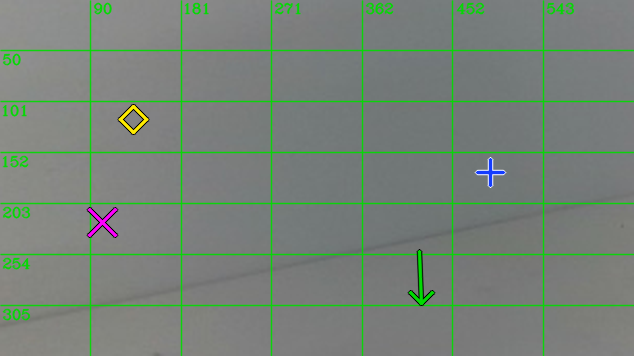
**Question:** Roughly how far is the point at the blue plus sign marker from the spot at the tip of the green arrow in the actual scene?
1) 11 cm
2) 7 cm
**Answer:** 1) 11 cm

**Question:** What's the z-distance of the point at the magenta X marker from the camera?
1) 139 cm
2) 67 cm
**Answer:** 2) 67 cm

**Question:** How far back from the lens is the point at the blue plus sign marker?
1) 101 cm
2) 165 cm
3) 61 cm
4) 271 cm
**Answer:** 3) 61 cm

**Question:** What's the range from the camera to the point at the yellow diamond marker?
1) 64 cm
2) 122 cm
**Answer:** 1) 64 cm

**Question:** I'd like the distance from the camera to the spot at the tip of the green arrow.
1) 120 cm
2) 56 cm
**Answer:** 2) 56 cm

